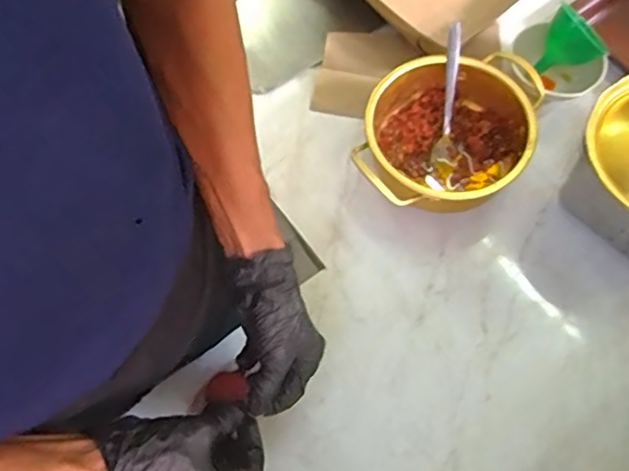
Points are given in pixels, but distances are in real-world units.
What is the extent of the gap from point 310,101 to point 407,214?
18.5 cm

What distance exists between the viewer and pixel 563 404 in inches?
22.88

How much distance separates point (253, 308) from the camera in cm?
49.0

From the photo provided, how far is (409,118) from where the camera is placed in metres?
0.70

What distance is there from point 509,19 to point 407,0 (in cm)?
14.3

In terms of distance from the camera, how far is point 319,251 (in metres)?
0.65

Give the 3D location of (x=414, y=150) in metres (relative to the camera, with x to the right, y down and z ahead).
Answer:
(0.114, -0.097, 0.687)

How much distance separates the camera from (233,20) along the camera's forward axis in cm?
39.9

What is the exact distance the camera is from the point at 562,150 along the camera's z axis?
2.285 ft

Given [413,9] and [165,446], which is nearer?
[165,446]

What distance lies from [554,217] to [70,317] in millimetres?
526

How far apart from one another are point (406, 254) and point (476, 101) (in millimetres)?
205

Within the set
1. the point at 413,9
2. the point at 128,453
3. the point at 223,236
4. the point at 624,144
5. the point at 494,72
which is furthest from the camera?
the point at 413,9

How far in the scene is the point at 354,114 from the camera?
0.71 m

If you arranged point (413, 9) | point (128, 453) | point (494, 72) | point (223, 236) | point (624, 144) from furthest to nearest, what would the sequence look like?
1. point (413, 9)
2. point (494, 72)
3. point (624, 144)
4. point (223, 236)
5. point (128, 453)

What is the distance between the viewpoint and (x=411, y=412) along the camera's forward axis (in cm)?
58.0

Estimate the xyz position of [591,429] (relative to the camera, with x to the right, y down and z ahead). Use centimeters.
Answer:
(26.4, 18.6, 56.8)

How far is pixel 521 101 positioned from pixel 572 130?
102 mm

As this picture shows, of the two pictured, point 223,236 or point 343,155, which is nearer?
point 223,236

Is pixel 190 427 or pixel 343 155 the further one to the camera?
pixel 343 155

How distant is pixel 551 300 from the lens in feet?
2.06

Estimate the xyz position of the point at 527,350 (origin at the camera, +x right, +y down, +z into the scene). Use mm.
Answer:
(213, 115, 598)

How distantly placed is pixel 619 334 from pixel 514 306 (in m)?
0.11
